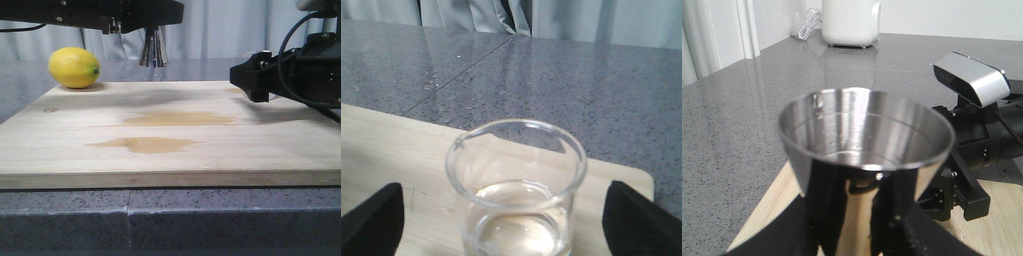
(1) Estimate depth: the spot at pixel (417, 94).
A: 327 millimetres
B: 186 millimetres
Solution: A
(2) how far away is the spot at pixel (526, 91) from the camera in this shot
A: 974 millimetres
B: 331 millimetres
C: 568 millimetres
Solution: B
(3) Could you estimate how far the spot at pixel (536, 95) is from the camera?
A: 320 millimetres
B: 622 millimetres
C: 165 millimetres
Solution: A
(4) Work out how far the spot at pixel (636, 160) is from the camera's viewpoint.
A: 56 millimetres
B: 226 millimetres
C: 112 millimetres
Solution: B
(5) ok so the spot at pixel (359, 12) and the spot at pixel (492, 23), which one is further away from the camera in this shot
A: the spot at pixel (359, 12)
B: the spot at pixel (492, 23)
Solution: A
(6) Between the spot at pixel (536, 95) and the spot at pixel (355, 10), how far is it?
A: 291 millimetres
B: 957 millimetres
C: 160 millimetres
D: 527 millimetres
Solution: D
